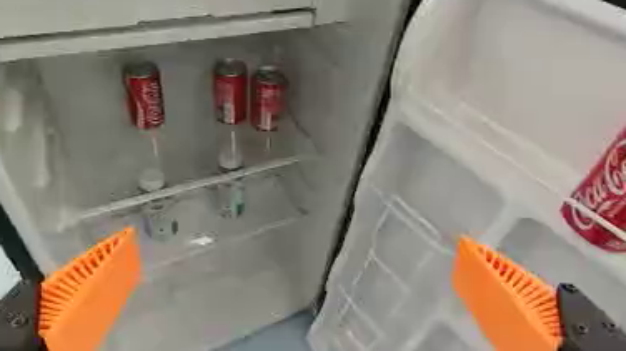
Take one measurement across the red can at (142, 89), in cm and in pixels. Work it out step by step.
True size ≈ 10.6 cm
Edges: (139, 61), (148, 127)
Size in the image = √((148 − 139)² + (127 − 61)²) = 67 px
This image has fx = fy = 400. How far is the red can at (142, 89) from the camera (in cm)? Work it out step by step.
Depth = focal length × true size ÷ size in the image = 400 × 10.6 ÷ 67 = 63.3 cm
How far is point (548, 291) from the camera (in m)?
0.14
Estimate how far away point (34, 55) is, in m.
0.38
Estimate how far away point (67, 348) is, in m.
0.12
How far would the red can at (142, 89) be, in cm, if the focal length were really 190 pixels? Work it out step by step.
Depth = focal length × true size ÷ size in the image = 190 × 10.6 ÷ 67 = 30.1 cm
